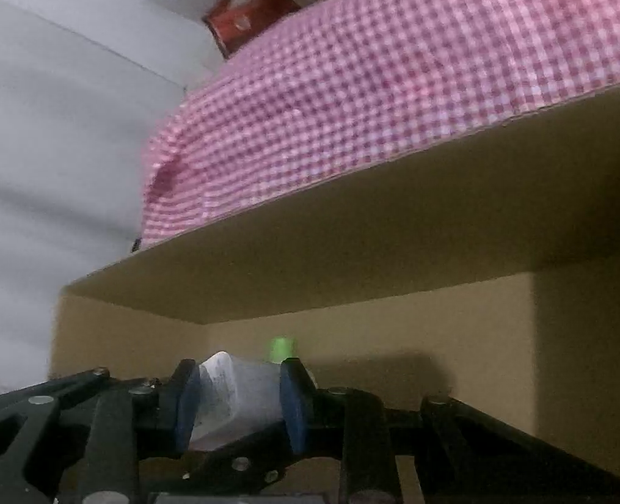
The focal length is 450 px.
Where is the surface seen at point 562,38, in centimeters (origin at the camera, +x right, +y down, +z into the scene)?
(13.4, -10.8, 19.1)

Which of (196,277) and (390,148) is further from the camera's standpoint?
(390,148)

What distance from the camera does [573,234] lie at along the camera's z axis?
147 mm

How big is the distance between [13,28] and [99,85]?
0.32m

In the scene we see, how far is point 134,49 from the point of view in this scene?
1261mm

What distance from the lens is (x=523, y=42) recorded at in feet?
0.68

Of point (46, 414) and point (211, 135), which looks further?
point (211, 135)

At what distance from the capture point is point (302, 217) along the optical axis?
147 millimetres

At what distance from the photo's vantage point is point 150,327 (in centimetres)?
28.9

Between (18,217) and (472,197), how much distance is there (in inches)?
47.36

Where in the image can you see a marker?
(281, 348)

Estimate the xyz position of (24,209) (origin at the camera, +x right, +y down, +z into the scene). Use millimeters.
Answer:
(-746, -117, 1033)

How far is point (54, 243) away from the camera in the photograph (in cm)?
110.1

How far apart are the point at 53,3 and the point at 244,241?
1318mm

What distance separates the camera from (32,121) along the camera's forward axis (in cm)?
102.3

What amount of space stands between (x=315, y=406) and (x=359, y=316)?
0.477 ft

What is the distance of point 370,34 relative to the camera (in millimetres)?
259

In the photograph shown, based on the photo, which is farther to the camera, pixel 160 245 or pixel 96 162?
pixel 96 162
